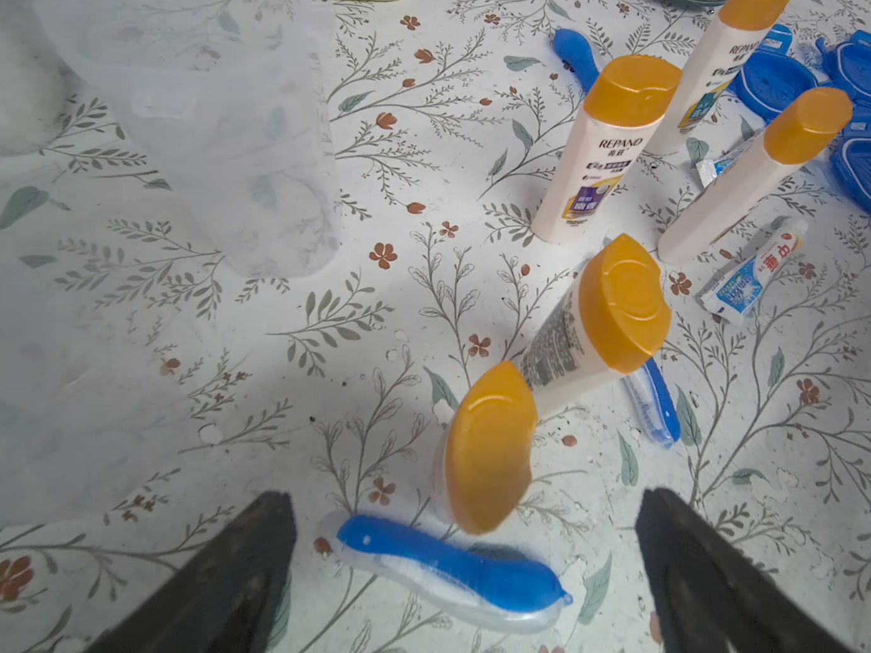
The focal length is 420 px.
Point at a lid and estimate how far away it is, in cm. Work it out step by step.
Location: (501, 487)
Endpoints: (446, 442), (530, 452)
Size in pixels = √((530 − 446)² + (452 − 442)²) = 85 px
Actual size ≈ 2.6 cm
Distance from the camera = focal length × actual size ÷ size in pixels = 420 × 2.6 ÷ 85 = 12.8 cm
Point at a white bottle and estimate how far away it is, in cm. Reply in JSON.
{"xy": [630, 95], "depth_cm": 17.8}
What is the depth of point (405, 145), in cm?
29.2
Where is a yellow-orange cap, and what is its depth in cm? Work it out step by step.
Location: (622, 306)
Endpoints: (588, 263), (660, 347)
Size in pixels = √((660 − 588)² + (347 − 263)²) = 111 px
Actual size ≈ 3.4 cm
Distance from the camera = focal length × actual size ÷ size in pixels = 420 × 3.4 ÷ 111 = 12.9 cm
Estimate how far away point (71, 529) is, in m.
0.182
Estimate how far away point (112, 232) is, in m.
0.239
